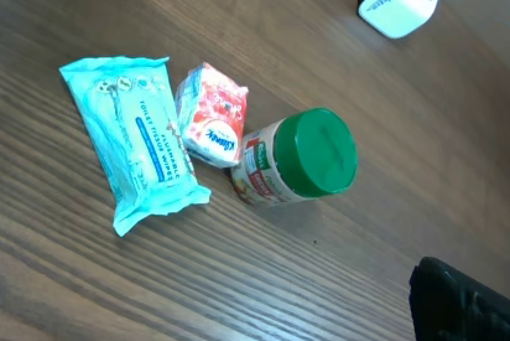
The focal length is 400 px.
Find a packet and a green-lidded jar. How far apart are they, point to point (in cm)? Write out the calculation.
Packet: at (211, 97), depth ~ 31.8 cm
Green-lidded jar: at (296, 168), depth ~ 28.5 cm
Offset across the image ~ 8.1 cm
Depth offset = 31.8 - 28.5 = 3.3 cm
Straight-line distance = sqrt(offset across the image**2 + depth offset**2) = sqrt(8.1**2 + 3.3**2) = 8.7 cm
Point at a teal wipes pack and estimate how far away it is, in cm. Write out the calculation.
Location: (120, 87)
Edge pixels: (111, 57), (165, 214)
Apparent span = sqrt((165 - 111)**2 + (214 - 57)**2) = 166 px
True span ~ 12.0 cm
Depth = focal length * true span / apparent span = 400 * 12.0 / 166 = 28.9 cm
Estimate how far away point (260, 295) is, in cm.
33.6
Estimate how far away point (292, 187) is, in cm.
29.7
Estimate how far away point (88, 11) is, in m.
0.318
